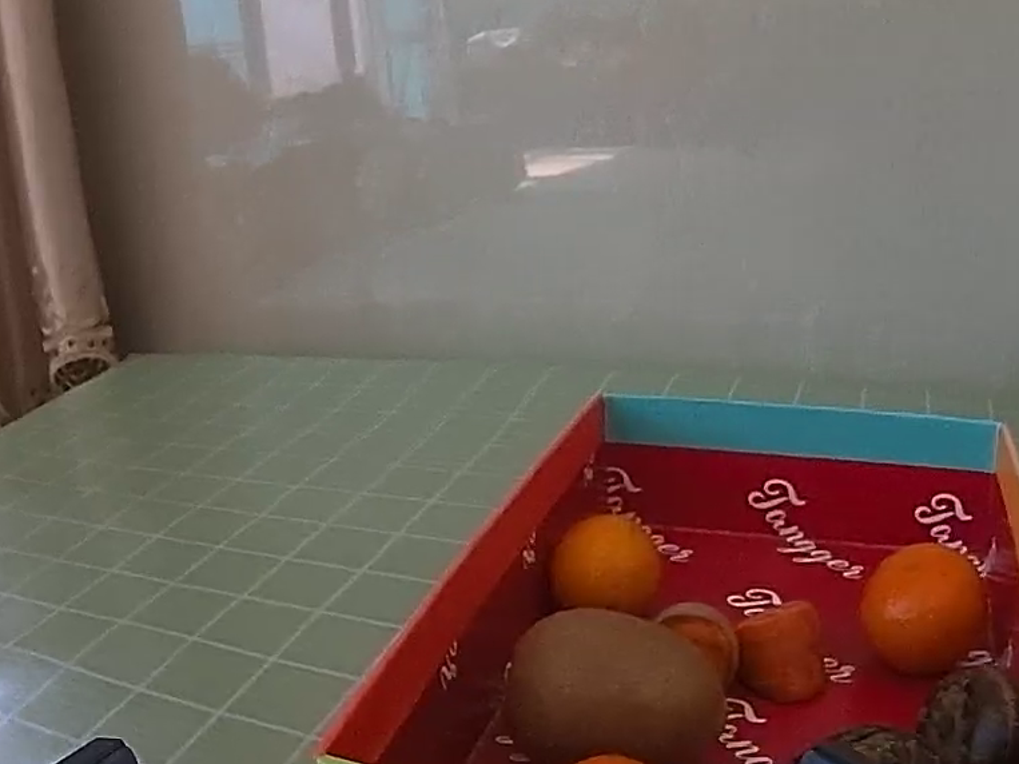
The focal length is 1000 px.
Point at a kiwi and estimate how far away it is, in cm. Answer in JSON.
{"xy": [593, 680], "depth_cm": 25.9}
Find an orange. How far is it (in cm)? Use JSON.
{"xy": [920, 608], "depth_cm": 28.9}
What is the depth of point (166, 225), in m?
0.758
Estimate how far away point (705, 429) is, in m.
0.394
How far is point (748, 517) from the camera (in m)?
0.400
